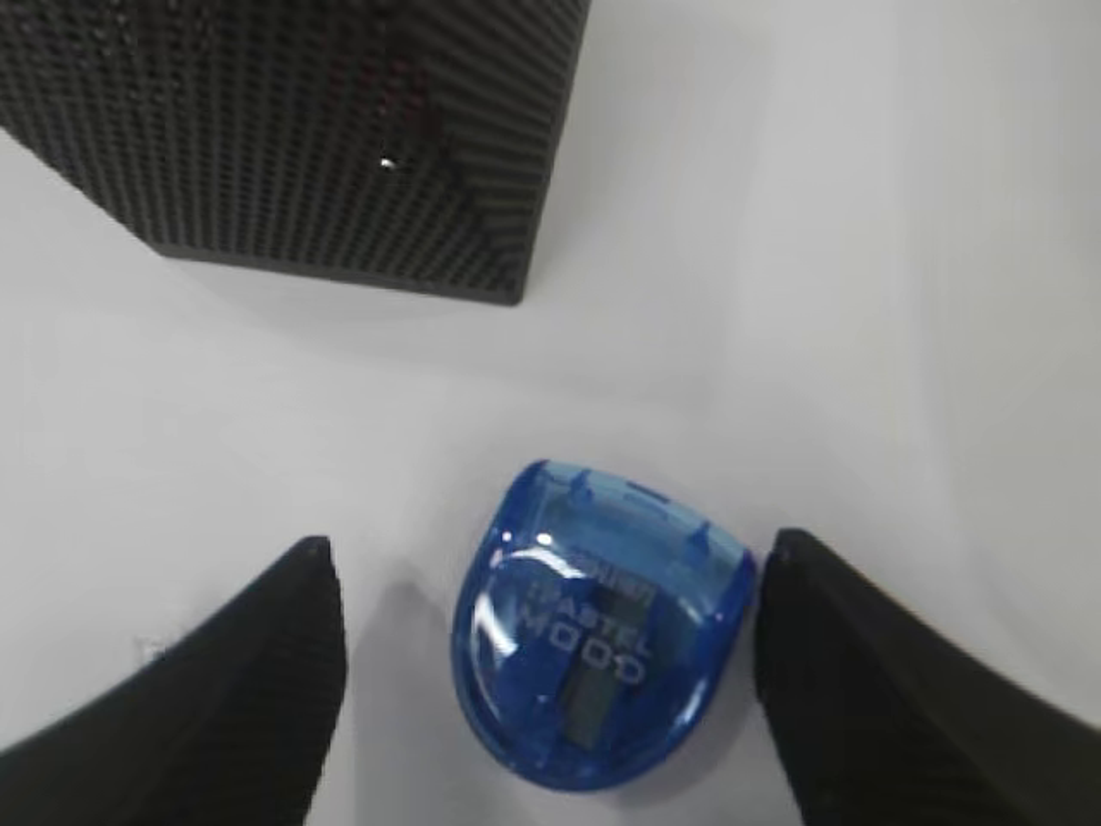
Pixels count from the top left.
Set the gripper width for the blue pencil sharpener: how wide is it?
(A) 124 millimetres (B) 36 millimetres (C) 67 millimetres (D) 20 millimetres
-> (B)
